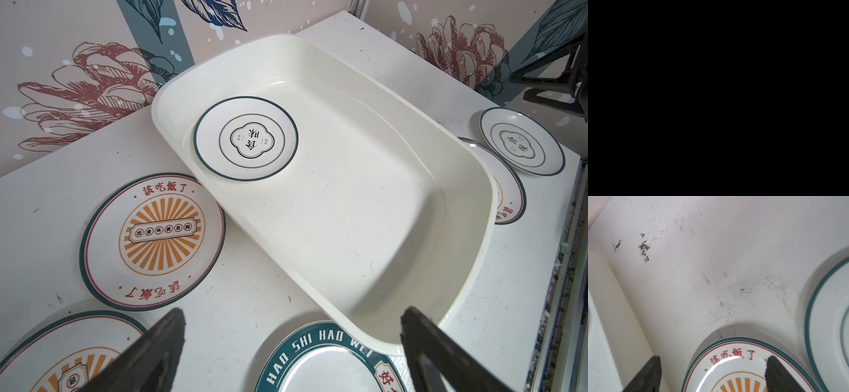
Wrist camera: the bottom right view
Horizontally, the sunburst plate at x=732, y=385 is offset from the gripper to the right.
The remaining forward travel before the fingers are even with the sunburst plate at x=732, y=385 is 0.060 metres.
